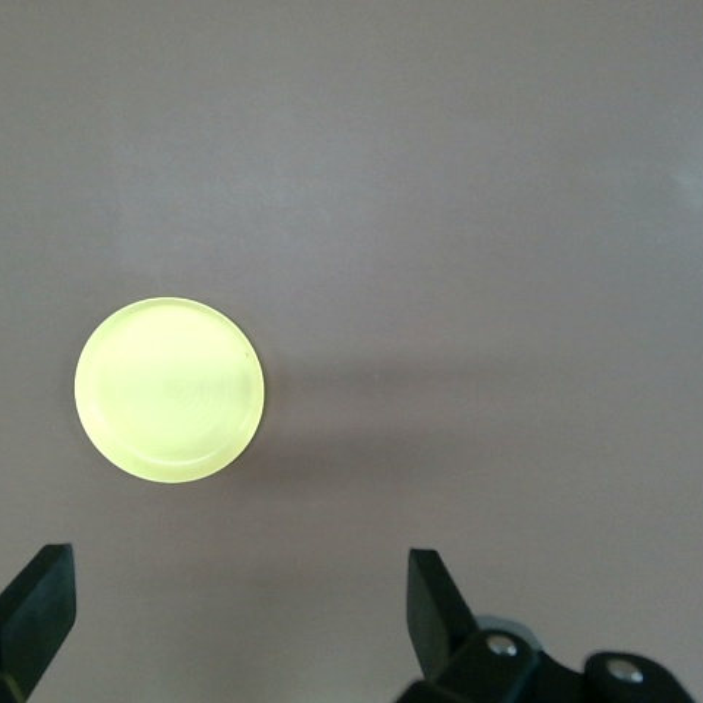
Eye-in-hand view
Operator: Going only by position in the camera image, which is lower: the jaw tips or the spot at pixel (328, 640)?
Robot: The spot at pixel (328, 640)
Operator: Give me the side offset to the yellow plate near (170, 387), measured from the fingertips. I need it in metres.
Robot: Left: 0.10 metres
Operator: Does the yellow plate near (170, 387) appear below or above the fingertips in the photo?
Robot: Above
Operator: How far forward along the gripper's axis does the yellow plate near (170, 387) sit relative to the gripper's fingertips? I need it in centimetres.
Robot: 40 centimetres
